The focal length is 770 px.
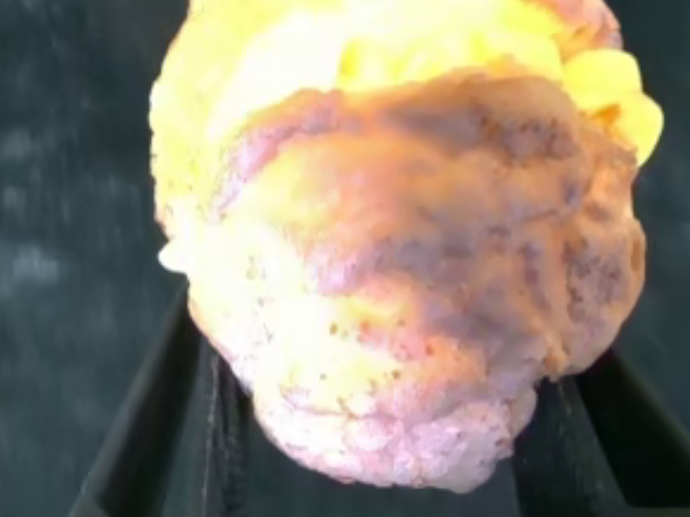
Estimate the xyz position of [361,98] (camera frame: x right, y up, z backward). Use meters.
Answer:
(0.001, 0.015, -0.074)

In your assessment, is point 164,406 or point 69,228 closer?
point 164,406

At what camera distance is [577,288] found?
8.0 cm

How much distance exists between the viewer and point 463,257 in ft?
0.239

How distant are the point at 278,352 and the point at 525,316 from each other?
0.025 m

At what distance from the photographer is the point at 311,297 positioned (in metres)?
0.074

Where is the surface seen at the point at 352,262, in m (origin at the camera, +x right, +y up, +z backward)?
(0.001, 0.000, -0.071)

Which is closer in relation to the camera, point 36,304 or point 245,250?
point 245,250

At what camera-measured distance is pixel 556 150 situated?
3.00 inches

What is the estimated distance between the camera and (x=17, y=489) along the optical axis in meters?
0.155

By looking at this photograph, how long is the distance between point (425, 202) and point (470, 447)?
2.7 cm

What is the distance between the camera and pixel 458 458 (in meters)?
0.081

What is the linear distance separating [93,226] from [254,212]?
7.8 cm

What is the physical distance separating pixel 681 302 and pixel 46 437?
14.0 centimetres

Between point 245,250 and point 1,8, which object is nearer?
point 245,250

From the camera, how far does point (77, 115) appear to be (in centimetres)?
13.4

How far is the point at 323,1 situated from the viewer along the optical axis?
8.6 cm

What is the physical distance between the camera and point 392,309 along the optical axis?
7.3 cm

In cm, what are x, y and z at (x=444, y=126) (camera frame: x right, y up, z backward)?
(0.9, 1.2, -7.3)
